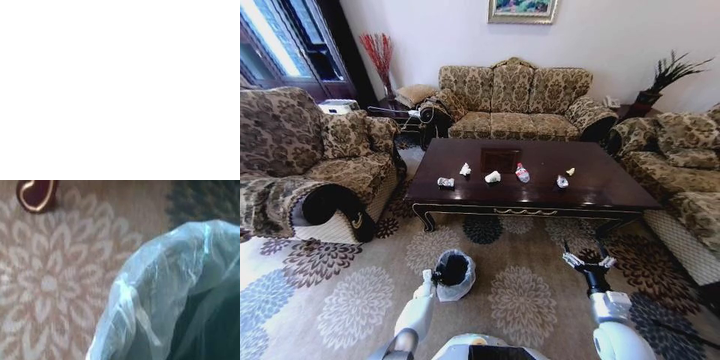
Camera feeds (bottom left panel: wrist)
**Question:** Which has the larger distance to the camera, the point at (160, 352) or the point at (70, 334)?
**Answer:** The point at (70, 334).

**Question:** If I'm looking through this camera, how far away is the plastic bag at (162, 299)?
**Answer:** Around 8.7 inches.

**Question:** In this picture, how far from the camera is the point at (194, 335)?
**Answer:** Around 9.9 inches.

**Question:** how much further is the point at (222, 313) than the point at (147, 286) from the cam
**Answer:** Around 1.3 inches.

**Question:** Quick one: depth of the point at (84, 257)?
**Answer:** Around 22.5 inches.

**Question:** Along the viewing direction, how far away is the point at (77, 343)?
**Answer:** Around 18.6 inches.

